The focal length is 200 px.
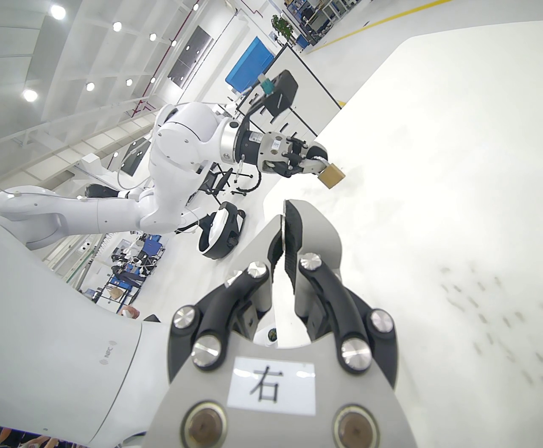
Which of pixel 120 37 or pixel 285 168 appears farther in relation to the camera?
pixel 120 37

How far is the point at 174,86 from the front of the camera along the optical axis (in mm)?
5270

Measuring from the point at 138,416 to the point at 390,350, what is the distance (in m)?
0.413

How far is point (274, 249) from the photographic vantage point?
10.1 centimetres

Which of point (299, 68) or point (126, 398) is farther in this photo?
point (299, 68)

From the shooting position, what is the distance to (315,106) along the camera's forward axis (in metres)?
1.904

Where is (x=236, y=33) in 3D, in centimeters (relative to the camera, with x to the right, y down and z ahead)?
(-103.1, -465.3, 501.1)

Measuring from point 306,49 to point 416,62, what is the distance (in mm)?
6060

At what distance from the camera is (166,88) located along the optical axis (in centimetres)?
525.5

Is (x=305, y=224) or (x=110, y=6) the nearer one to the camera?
(x=305, y=224)

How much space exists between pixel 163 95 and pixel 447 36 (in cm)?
665.4

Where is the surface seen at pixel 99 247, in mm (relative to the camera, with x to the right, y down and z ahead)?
(-3729, 688, 4045)

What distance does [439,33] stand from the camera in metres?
0.384

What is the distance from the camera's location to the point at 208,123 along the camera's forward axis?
1.109ft

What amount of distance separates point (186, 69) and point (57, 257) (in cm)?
529.3

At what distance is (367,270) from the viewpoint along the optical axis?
0.262 meters

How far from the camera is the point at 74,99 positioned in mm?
3535

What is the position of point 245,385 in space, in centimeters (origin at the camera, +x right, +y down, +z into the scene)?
(-0.9, 4.7, 5.4)

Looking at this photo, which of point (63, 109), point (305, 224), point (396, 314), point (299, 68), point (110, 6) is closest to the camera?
point (305, 224)

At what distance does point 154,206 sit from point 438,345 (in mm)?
498

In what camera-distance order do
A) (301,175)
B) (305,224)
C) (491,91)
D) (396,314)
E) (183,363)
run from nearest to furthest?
(183,363), (305,224), (396,314), (491,91), (301,175)

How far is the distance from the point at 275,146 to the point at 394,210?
0.203 meters

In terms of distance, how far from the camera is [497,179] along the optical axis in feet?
0.634
